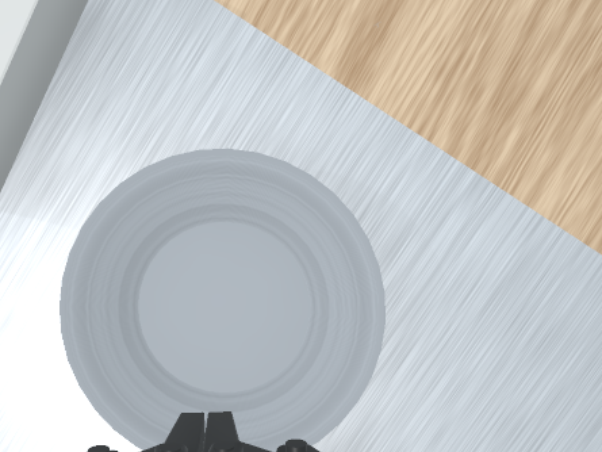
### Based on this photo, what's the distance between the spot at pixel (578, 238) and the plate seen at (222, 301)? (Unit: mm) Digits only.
174

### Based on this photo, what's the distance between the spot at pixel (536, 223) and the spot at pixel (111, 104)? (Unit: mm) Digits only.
212

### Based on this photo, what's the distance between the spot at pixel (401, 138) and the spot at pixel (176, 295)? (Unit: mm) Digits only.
132

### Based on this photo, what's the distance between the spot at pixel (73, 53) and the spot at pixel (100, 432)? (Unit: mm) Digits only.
187

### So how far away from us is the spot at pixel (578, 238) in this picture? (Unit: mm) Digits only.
296

